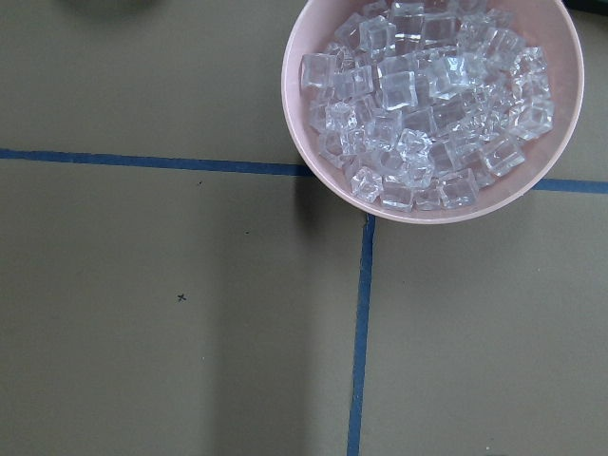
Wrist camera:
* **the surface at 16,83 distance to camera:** 440 millimetres
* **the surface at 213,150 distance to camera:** 415 millimetres
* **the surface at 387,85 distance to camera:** 335 millimetres
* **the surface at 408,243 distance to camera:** 391 millimetres
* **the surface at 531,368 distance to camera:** 375 millimetres
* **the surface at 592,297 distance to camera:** 373 millimetres
